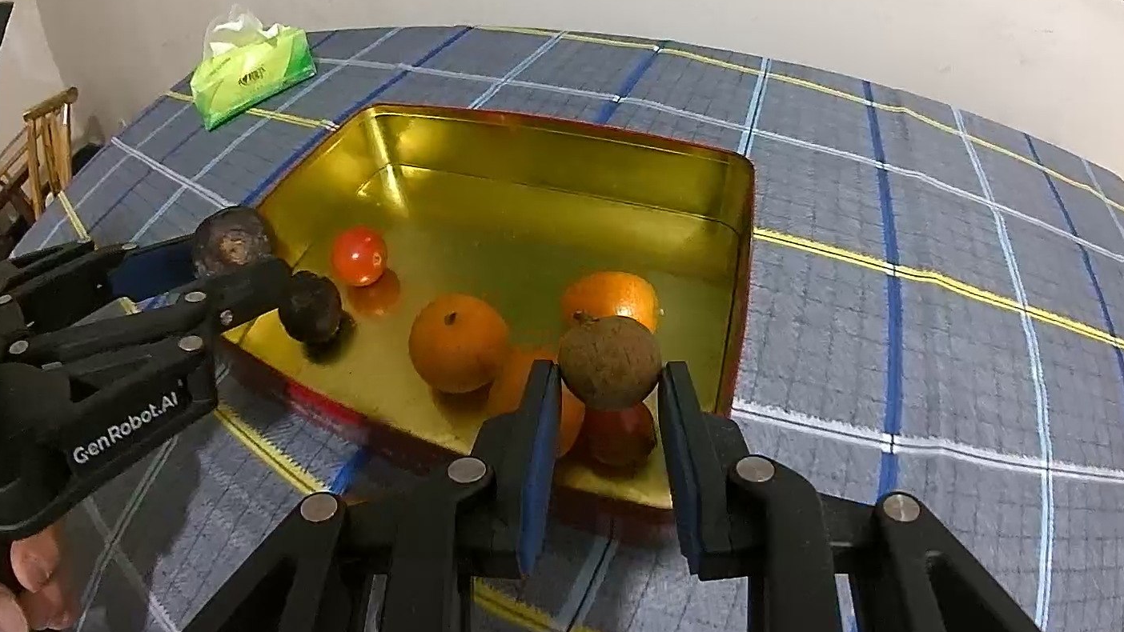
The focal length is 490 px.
Operator: Sweeping a sheet leftward across the whole view, which ends up covered first: the small brown round fruit at 608,358 or the dark fruit at 311,312?
Robot: The small brown round fruit.
Operator: If this photo is mirrored horizontally, which side of the small brown round fruit at 608,358 will the dark fruit at 311,312 be on, left or right?
Robot: Right.
Operator: In a camera coordinate system whose z axis points into the scene, would the dark fruit at 311,312 sit at a higher z than the small brown round fruit at 608,358?
Robot: Yes.
